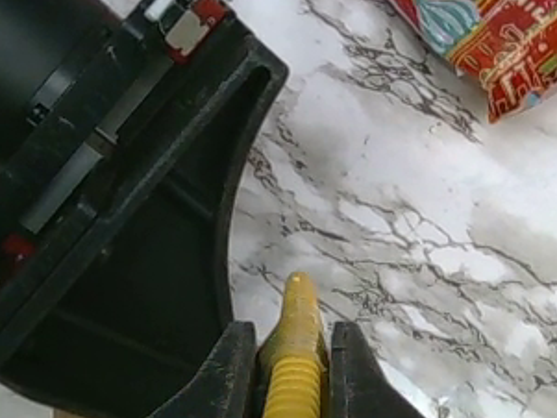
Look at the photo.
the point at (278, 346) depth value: 13.2 centimetres
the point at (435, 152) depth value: 31.4 centimetres
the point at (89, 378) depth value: 18.7 centimetres
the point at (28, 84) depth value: 17.9 centimetres
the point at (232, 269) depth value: 29.8 centimetres
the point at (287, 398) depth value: 10.5 centimetres
